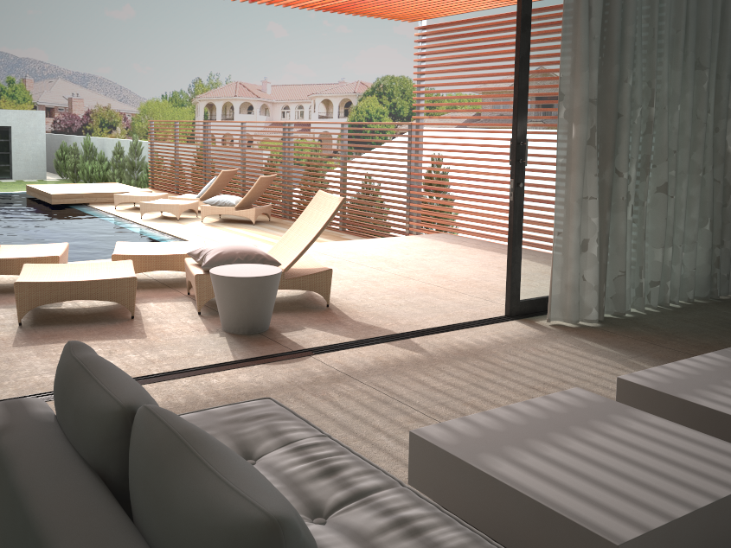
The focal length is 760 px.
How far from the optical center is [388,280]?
6845 millimetres

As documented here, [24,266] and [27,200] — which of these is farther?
[27,200]

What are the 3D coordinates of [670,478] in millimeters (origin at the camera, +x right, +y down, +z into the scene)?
(957, 639, 2466)

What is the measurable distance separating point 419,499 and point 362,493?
0.47 ft

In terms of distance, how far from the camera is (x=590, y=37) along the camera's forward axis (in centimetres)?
502

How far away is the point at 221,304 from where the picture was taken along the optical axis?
4.99 m

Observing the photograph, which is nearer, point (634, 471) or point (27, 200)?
point (634, 471)

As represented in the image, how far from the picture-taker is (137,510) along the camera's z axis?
3.80ft

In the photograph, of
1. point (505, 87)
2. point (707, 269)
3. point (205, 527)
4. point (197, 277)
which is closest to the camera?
point (205, 527)

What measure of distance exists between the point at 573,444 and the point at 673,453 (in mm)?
327

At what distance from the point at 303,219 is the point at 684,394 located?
3615 mm

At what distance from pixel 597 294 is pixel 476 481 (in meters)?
3.11

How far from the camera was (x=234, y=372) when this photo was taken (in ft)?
13.8

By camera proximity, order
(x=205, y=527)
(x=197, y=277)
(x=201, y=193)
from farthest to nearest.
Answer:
1. (x=201, y=193)
2. (x=197, y=277)
3. (x=205, y=527)

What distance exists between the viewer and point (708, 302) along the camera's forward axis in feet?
20.1

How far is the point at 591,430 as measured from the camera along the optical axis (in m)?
2.83

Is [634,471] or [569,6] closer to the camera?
[634,471]

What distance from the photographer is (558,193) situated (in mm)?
5190

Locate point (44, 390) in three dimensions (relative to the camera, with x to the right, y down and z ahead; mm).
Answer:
(-1612, 580, 3919)

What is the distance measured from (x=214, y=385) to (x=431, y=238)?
5.78 m

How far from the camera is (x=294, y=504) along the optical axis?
195 cm

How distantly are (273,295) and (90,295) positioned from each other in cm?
127

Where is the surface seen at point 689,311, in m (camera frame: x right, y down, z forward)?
(2.45, 0.28, 5.80)
